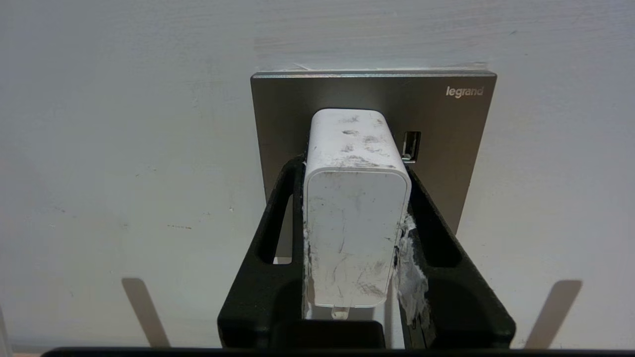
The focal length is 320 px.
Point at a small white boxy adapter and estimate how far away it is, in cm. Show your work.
Pixel: (354, 213)
Opposite edges: (303, 213), (405, 215)
Apparent size = √((405 − 303)² + (215 − 213)²) = 102 px
Actual size ≈ 3.0 cm
Depth = focal length × actual size / apparent size = 320 × 3.0 / 102 = 9.4 cm
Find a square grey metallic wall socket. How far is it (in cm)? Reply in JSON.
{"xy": [446, 148], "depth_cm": 12.1}
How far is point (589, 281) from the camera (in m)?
0.165
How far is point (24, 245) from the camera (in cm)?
17.1
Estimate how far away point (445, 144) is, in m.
0.120
